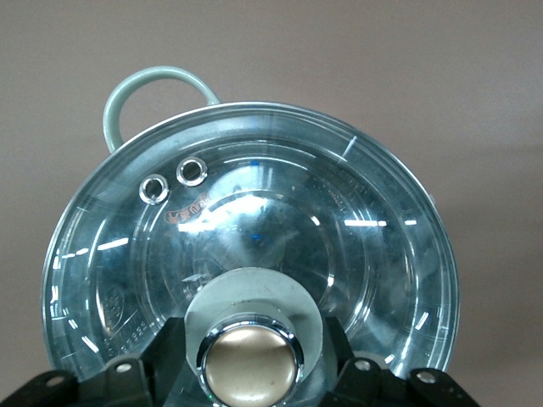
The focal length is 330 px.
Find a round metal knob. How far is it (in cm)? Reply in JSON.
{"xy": [250, 365], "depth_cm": 13.0}
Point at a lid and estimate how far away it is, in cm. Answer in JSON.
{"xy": [254, 220], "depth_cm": 16.9}
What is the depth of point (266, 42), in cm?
30.8
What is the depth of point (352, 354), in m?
0.122
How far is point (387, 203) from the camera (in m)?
0.163
